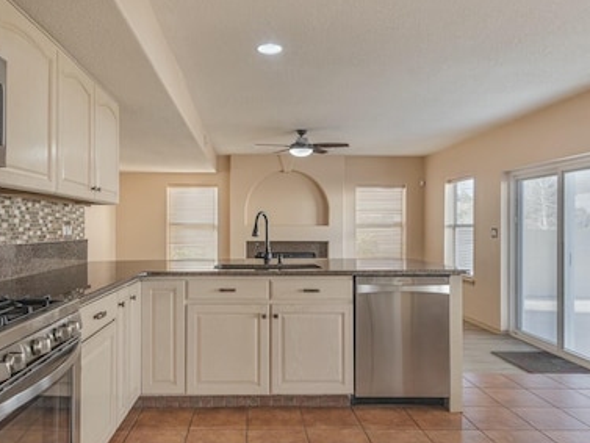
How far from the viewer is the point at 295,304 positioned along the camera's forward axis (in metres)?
3.23

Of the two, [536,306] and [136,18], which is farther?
[536,306]

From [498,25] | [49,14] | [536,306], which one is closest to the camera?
[49,14]

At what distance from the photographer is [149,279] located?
10.4 feet

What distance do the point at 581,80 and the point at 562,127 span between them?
726mm

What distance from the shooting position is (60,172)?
2419 mm

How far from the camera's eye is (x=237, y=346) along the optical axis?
3206 millimetres

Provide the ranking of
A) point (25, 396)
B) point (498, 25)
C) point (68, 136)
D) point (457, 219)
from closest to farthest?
point (25, 396), point (68, 136), point (498, 25), point (457, 219)

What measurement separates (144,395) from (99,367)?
1031 mm

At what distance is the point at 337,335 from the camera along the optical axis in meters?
3.27

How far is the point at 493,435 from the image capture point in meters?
2.93

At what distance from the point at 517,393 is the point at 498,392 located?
12cm

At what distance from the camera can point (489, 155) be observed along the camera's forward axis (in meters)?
6.43

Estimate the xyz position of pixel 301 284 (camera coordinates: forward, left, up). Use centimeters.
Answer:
(323, -3, -40)

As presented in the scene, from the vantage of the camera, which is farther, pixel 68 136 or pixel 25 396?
pixel 68 136

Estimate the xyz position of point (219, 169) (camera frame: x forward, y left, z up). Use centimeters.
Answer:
(805, 122, 82)

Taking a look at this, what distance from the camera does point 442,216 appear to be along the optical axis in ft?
25.5

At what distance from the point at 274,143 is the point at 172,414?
453cm

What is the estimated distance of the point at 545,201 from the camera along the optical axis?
5.48 meters

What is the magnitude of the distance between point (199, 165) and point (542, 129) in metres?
4.04

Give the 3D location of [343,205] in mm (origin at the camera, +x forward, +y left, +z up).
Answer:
(8170, -746, 244)

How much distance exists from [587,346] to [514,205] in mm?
1814

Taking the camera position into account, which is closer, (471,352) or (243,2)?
(243,2)
